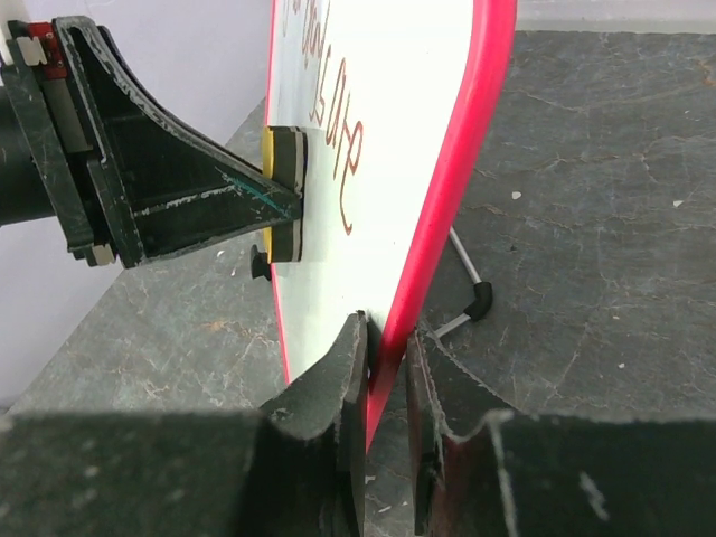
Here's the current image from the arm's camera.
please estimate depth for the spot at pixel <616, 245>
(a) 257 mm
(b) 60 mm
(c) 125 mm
a
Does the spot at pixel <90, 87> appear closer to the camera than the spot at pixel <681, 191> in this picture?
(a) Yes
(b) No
a
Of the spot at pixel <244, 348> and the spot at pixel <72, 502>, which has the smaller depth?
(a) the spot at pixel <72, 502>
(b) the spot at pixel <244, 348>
a
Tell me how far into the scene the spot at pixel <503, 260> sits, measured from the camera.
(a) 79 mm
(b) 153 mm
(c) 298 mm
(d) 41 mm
c
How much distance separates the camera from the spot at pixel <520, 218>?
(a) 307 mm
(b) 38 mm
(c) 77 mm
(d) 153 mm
a
